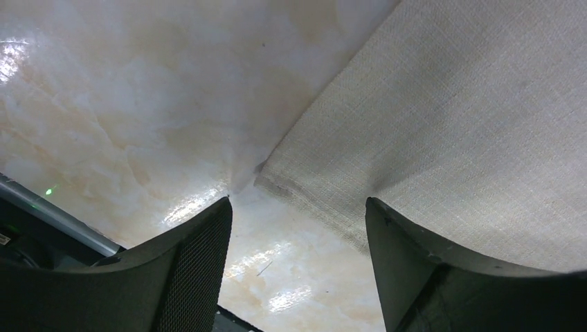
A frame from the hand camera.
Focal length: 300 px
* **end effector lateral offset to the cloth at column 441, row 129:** Right: 6.2 centimetres.
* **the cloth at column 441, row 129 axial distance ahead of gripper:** 1.4 centimetres.
